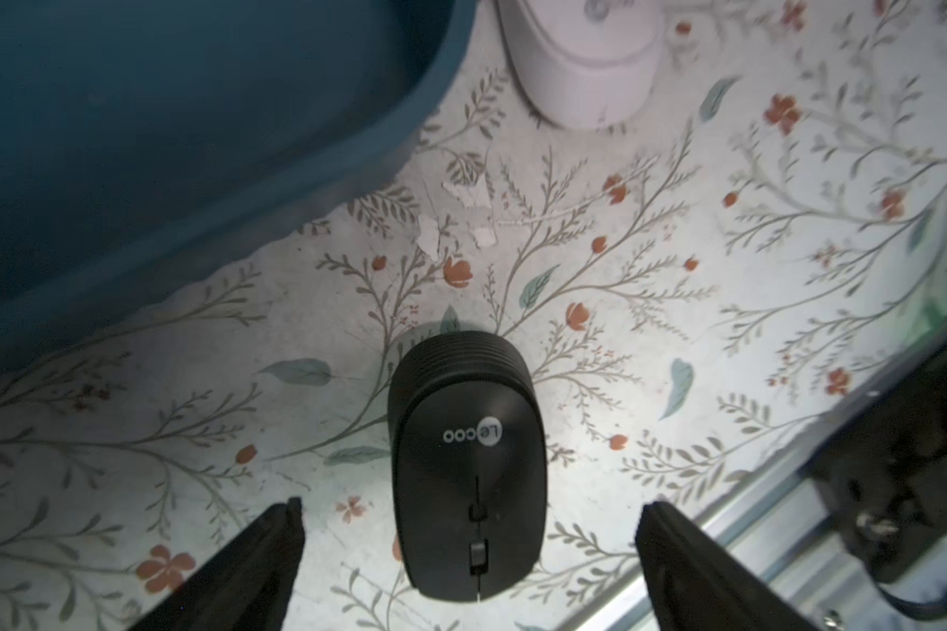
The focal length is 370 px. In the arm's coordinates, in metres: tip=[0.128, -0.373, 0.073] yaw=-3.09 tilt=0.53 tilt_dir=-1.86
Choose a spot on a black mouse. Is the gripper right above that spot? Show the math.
Black mouse: pixel (469, 467)
Where the gripper would land: (449, 475)
Gap right in the image ≈ 0.006 m
Gap up in the image ≈ 0.003 m
Image right, in the arm's axes = (cos(yaw), sin(yaw)) = (cos(-3.09), sin(-3.09)) = (-0.999, -0.052)
Image up, in the arm's axes = (-sin(yaw), cos(yaw)) = (0.052, -0.999)
Move = gap right × image right + gap up × image up = 0.006 × (-0.999, -0.052) + 0.003 × (0.052, -0.999) = (-0.006, -0.003) m
Goal = tip + move = (0.128, -0.373) + (-0.006, -0.003) = (0.122, -0.376) m
Length of the move = √((-0.006)² + (-0.003)²) = 0.007 m
Lined up (within 0.02 m)? 0.007 < 0.02, so yes
